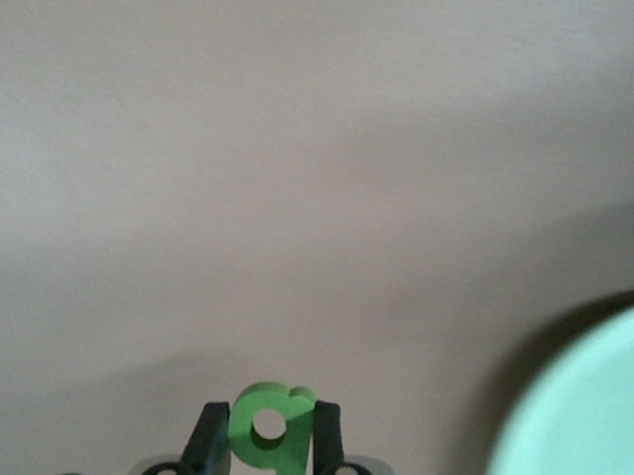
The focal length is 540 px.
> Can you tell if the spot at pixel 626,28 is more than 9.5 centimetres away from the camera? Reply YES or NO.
YES
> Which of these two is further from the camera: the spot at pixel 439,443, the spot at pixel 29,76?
I'd go with the spot at pixel 439,443.
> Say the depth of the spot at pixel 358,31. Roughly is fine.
The depth is 23 centimetres.
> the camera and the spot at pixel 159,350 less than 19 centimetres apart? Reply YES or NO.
NO
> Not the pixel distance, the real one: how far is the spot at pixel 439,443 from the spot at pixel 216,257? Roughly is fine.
Best guess: 14 centimetres.
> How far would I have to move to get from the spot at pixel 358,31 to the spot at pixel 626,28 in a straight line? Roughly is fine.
11 centimetres or so.
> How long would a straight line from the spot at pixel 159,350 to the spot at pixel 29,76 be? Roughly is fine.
Around 13 centimetres, point to point.
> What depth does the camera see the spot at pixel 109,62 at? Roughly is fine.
It's roughly 22 centimetres from the lens.
